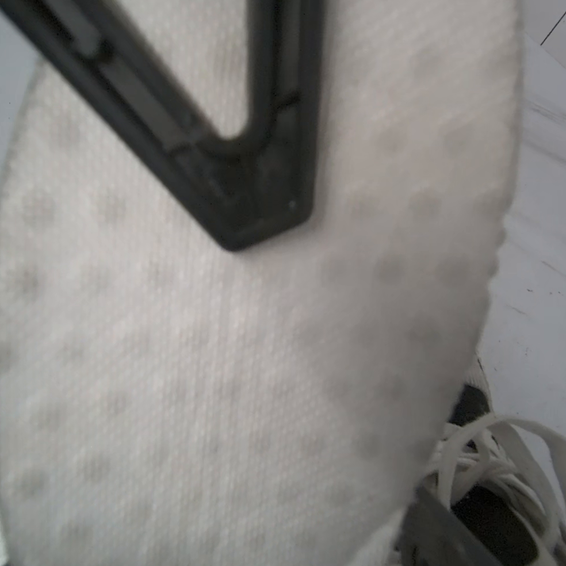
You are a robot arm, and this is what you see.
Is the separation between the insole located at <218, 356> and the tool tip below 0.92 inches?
Nope.
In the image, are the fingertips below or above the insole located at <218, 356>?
Below.
